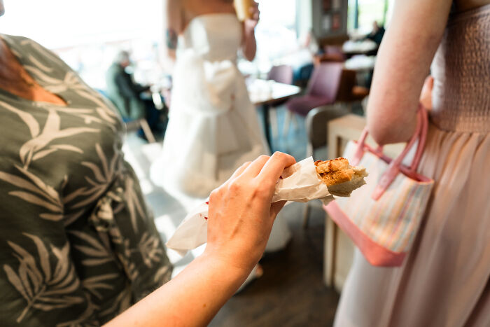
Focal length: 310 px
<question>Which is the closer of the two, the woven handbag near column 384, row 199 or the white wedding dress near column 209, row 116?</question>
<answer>The woven handbag is in front.</answer>
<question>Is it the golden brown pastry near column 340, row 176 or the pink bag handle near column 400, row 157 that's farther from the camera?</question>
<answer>It's the pink bag handle.</answer>
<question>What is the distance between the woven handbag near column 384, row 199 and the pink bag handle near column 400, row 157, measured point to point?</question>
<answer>Roughly 0.096 metres in a straight line.</answer>
